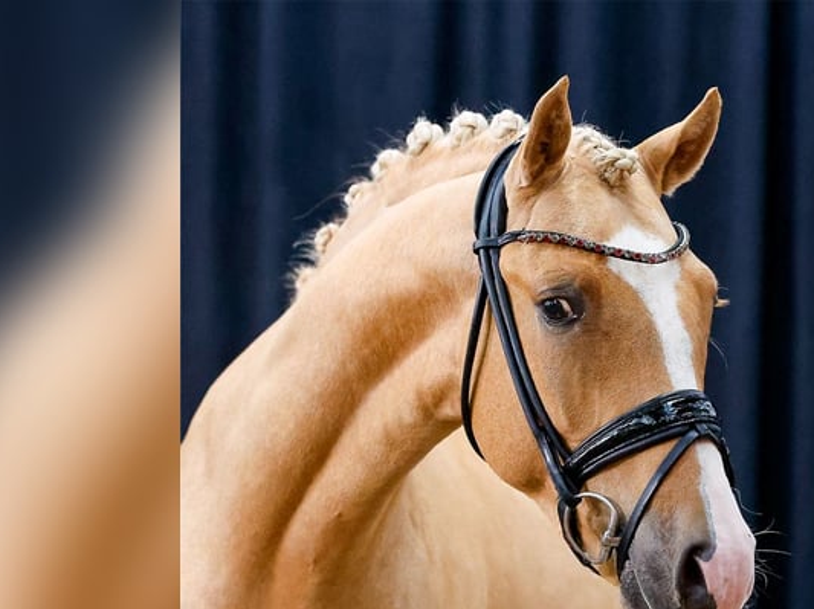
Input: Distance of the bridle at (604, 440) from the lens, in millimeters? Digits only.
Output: 2045
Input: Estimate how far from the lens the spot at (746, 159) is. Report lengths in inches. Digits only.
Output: 107.4
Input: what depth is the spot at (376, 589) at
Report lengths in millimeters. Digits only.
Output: 2317
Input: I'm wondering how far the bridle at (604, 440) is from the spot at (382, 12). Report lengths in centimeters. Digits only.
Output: 98.3
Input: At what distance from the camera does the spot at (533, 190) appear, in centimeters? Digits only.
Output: 211.8
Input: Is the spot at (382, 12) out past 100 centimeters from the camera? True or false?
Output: True
